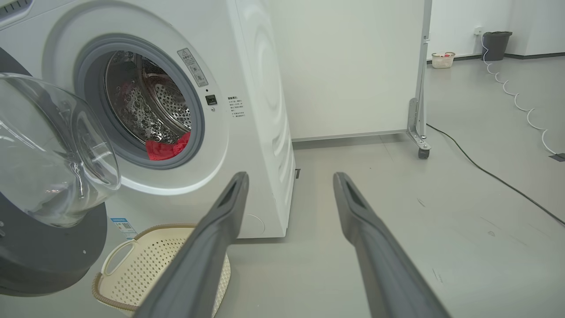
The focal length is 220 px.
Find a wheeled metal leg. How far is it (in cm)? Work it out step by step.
Pixel: (412, 108)
Endpoints: (409, 105), (423, 158)
Size in the image = √((423 − 409)² + (158 − 105)²) = 55 px
Physical size ≈ 23.9 cm
Distance = focal length × physical size / size in the image = 220 × 23.9 / 55 = 95.6 cm
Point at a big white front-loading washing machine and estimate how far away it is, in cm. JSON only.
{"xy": [167, 63], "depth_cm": 43.0}
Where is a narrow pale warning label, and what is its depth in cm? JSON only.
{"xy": [185, 54], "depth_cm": 41.9}
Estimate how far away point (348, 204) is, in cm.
8.8
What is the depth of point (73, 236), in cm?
33.8
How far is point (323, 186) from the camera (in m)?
0.842
